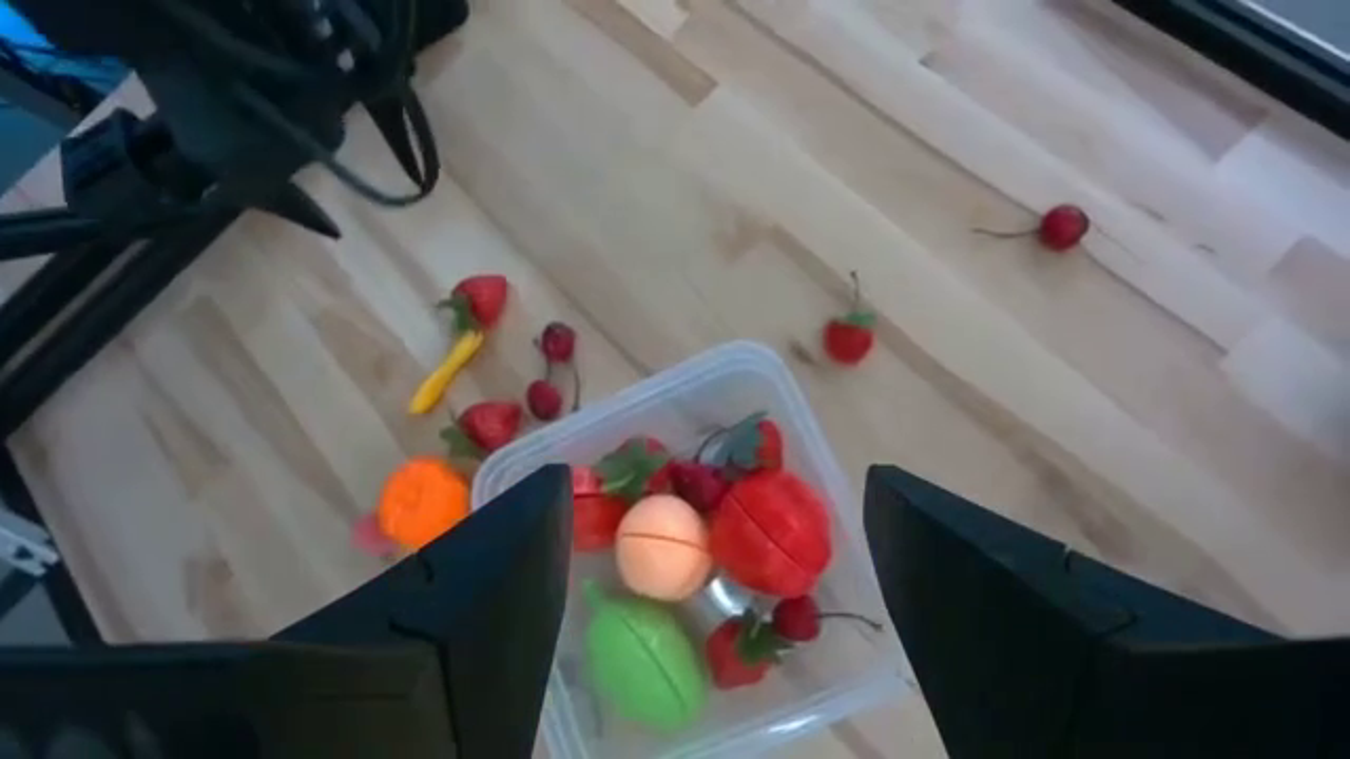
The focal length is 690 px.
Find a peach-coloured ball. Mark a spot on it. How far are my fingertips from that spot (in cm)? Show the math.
Where the fingertips would meet: pixel (739, 495), depth: about 10.9 cm
Peach-coloured ball: pixel (663, 555), depth: about 32.6 cm
Forward = object depth - fingertip depth = 32.6 - 10.9 = 21.7 cm
Right of the fingertips: about -1.5 cm
Down from the fingertips: about 6.5 cm
Total distance = sqrt(forward^2 + right^2 + down^2) = sqrt(21.7^2 + (-1.5)^2 + 6.5^2) = 22.7 cm
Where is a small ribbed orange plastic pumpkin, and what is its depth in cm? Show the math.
Position in the image: (425, 498)
Edge pixels: (383, 533), (456, 472)
Apparent span = sqrt((456 - 383)^2 + (533 - 472)^2) = 95 px
Real span: about 5.1 cm
Distance = focal length * real span / apparent span = 690 * 5.1 / 95 = 37.0 cm
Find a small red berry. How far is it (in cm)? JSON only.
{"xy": [541, 393], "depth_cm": 40.3}
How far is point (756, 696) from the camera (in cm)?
35.4
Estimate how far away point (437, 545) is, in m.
0.076
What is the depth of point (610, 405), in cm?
33.6
